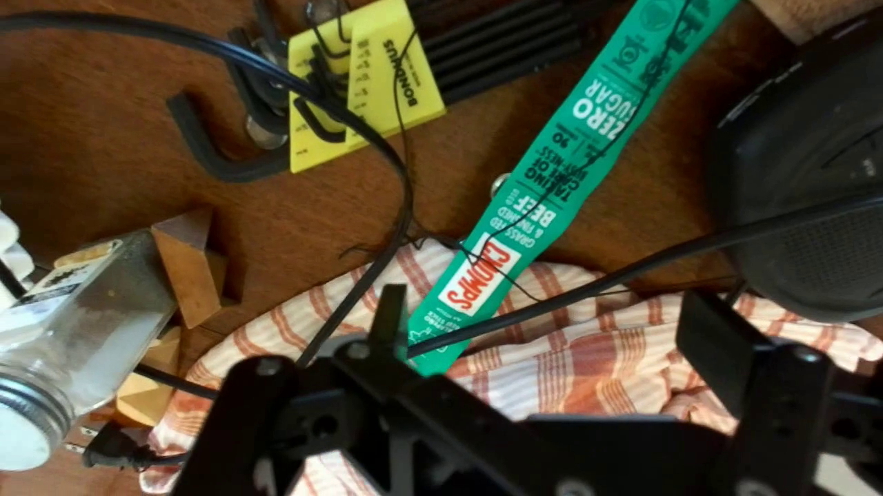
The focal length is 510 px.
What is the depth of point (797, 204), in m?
0.203
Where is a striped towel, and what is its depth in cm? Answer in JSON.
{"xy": [587, 360], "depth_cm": 26.0}
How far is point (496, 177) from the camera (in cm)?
24.4
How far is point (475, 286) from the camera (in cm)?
24.1
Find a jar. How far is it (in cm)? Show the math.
Pixel: (81, 328)
Edge pixels: (23, 297), (114, 393)
Apparent size = sqrt((114 - 23)^2 + (393 - 297)^2) = 132 px
Real size: about 5.7 cm
Depth = focal length * real size / apparent size = 510 * 5.7 / 132 = 22.0 cm
